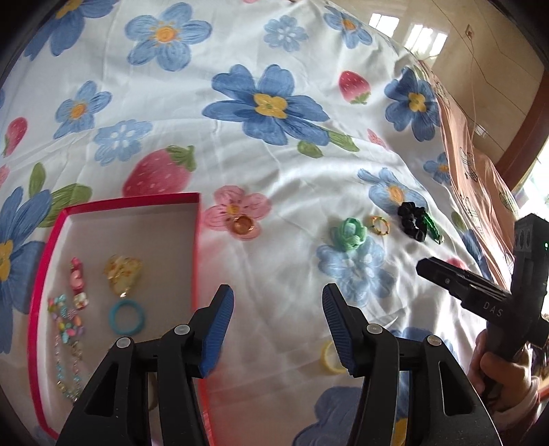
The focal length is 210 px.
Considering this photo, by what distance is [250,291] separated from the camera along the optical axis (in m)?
0.198

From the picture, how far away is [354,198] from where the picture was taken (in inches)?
11.95

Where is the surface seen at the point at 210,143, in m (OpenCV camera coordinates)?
(-0.108, -0.146, 0.302)

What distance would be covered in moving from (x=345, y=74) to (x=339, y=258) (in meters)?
0.532

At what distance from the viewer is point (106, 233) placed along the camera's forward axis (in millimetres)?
191

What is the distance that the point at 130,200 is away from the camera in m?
0.201

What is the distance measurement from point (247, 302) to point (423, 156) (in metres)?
0.690

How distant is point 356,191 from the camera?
31.5cm

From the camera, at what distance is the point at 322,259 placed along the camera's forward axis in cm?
23.9

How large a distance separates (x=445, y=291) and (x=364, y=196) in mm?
202

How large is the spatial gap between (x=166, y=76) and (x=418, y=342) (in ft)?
1.692

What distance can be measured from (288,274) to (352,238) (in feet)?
0.300

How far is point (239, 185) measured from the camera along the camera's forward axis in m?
0.270

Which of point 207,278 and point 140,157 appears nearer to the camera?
point 207,278

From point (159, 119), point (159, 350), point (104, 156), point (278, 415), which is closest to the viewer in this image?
point (159, 350)

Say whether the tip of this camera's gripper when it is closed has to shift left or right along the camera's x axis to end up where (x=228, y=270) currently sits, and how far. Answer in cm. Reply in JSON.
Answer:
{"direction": "left", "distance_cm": 5.0}

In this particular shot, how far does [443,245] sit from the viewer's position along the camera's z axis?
324mm

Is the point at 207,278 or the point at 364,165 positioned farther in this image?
the point at 364,165

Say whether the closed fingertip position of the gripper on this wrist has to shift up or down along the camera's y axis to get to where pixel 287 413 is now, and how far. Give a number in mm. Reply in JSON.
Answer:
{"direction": "down", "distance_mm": 114}

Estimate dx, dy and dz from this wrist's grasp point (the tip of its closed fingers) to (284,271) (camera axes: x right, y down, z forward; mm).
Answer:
(7, 3, 88)

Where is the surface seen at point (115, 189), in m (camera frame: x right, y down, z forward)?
(-0.232, -0.065, 0.232)

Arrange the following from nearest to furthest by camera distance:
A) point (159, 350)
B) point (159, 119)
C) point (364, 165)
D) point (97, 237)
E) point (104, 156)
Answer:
1. point (159, 350)
2. point (97, 237)
3. point (104, 156)
4. point (159, 119)
5. point (364, 165)

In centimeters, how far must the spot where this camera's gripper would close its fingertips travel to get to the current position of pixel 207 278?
9.4

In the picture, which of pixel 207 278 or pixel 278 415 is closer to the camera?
pixel 278 415

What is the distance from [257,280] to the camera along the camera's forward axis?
0.206m

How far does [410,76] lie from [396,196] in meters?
0.537

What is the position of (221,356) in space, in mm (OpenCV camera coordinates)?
(-47, 102, 153)
